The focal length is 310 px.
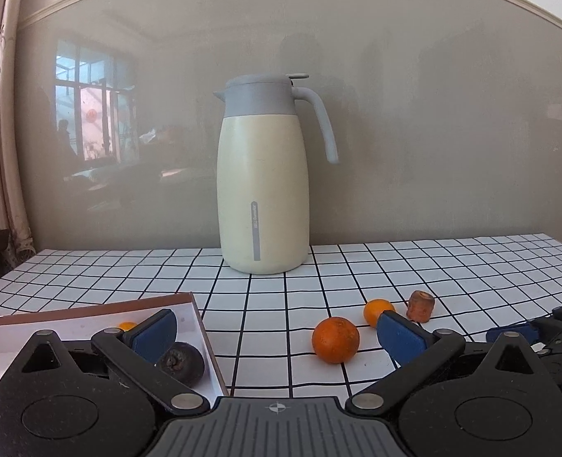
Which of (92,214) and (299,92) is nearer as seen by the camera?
(299,92)

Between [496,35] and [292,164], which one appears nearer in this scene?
[292,164]

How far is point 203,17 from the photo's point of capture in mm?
445

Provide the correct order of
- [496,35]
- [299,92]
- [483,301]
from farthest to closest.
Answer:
1. [496,35]
2. [299,92]
3. [483,301]

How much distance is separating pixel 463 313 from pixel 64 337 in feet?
1.431

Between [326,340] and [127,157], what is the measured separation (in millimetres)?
478

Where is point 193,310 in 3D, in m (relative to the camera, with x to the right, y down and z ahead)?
(-0.085, 0.079, 0.283)

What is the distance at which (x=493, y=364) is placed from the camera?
65 millimetres

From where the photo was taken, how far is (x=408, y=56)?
462mm

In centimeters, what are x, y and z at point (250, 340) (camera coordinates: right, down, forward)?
(-3.0, 11.0, 29.0)

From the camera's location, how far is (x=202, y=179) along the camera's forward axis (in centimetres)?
52.7

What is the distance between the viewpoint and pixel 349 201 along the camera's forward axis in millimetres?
537

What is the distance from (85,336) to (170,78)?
43.7cm

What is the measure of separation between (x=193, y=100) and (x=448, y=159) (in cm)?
47.6

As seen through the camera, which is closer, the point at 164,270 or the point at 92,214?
the point at 164,270

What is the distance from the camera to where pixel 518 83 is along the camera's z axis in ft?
1.518

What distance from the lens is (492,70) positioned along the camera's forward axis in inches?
18.09

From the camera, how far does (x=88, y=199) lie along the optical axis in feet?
1.756

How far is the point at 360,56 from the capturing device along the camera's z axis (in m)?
0.466

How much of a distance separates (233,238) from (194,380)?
0.229 metres

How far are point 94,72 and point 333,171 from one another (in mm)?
500

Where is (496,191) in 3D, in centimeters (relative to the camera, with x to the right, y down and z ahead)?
(45.0, -8.1, 53.0)

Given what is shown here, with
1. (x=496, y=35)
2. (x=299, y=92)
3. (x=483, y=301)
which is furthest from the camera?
(x=496, y=35)
